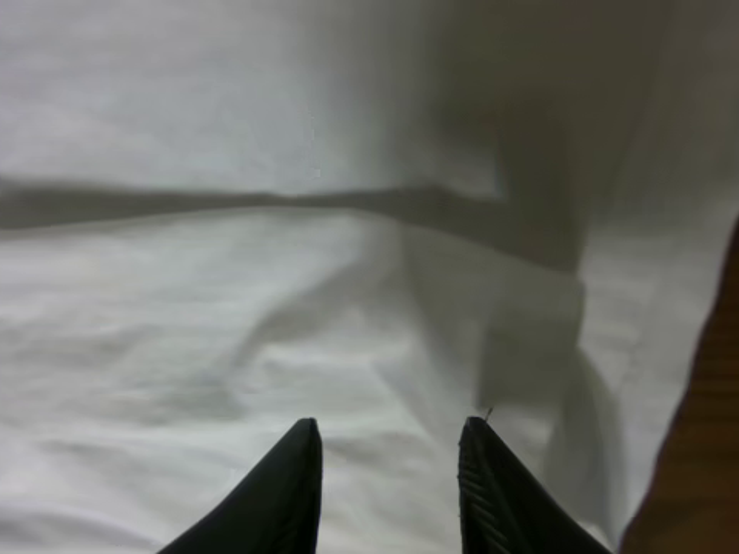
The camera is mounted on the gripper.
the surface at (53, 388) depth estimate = 16.9cm
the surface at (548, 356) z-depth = 14.4cm
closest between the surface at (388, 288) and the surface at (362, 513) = the surface at (388, 288)
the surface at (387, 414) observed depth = 15.6cm
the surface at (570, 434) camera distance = 15.3cm
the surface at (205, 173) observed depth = 13.5cm
